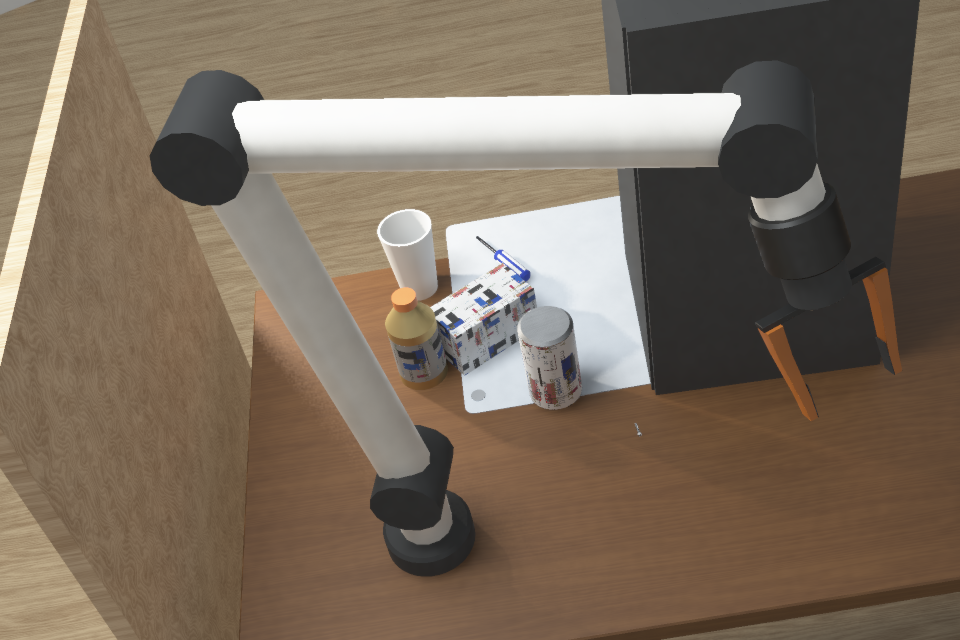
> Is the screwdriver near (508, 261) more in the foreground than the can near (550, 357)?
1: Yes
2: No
2
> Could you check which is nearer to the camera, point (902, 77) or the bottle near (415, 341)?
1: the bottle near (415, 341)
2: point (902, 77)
2
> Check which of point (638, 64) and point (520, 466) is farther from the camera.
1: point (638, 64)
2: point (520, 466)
2
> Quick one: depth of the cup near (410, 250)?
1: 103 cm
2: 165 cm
2
